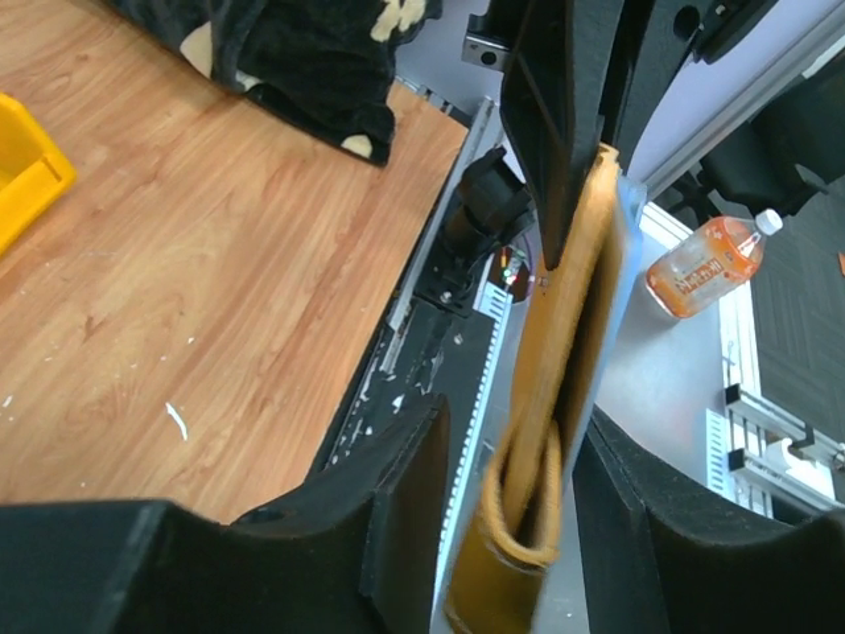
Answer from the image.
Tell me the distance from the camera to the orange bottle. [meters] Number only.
0.78
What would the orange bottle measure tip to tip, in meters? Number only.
0.20
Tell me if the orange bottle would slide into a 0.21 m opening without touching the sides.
yes
